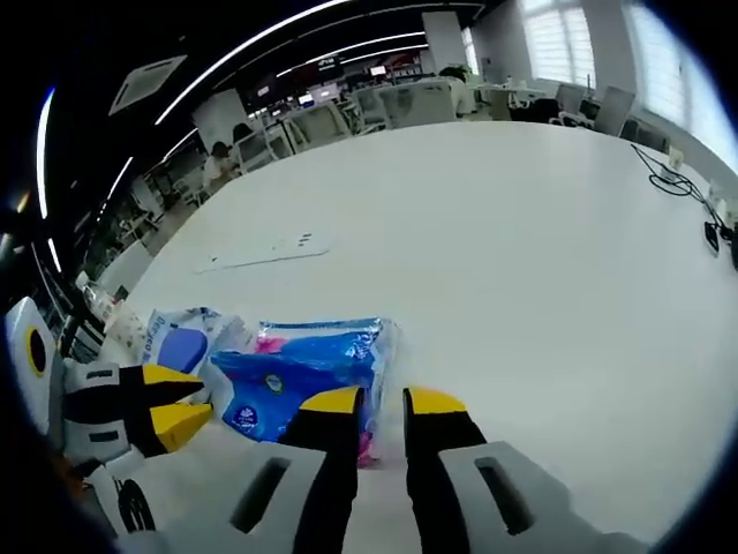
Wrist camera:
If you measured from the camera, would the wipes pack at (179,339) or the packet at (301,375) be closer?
That's the packet.
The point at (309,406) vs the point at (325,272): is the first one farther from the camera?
No.
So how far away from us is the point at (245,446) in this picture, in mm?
I'd say 139 mm.
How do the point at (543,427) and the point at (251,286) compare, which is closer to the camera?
The point at (543,427), it seems.
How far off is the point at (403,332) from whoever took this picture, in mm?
184 mm from the camera.
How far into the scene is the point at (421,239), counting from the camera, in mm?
Maybe 254 mm.
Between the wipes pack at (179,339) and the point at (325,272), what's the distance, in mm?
approx 216 mm
